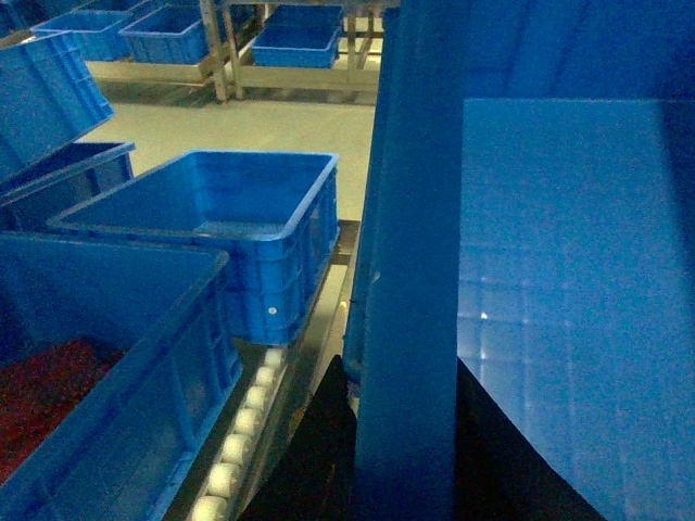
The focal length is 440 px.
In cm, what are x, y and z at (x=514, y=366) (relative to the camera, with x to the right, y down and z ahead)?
(8.2, 5.1, 23.0)

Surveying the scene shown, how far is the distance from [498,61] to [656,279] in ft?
0.49

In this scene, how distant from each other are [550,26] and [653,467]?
23.1cm

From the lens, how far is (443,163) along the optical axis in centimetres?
8.6

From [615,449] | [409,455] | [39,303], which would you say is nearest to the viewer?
[409,455]

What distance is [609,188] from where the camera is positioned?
9.94 inches

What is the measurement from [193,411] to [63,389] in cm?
17.3

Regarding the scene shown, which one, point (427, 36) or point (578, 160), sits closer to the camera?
point (427, 36)

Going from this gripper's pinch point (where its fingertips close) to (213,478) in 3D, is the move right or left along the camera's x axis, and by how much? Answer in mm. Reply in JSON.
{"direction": "left", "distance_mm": 150}

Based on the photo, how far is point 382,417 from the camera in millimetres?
70

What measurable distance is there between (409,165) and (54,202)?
0.83 meters

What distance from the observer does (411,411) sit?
70mm

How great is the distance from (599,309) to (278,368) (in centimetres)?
42.8

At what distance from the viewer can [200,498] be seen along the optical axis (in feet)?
1.34

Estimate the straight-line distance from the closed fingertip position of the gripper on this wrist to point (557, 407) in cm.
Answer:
15.0

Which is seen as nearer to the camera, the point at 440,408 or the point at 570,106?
the point at 440,408

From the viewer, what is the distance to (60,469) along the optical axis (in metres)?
0.26

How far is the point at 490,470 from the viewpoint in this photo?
66 mm

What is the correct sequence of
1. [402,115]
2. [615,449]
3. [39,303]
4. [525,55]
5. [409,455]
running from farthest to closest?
[39,303] → [525,55] → [615,449] → [402,115] → [409,455]

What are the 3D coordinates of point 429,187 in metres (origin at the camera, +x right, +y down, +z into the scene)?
(0.014, -0.016, 0.084)

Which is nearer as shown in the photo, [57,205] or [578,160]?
[578,160]

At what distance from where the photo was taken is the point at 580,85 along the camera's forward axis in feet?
0.87

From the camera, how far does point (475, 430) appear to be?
7.2 centimetres

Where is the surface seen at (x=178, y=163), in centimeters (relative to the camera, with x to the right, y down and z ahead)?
(-35.3, -21.0, 86.6)

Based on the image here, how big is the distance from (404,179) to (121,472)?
0.35 meters

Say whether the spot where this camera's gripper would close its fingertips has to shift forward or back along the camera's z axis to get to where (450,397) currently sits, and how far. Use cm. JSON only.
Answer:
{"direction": "back", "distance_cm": 2.9}

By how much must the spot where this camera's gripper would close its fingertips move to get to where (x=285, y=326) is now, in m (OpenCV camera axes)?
(-0.105, 0.053, 0.485)
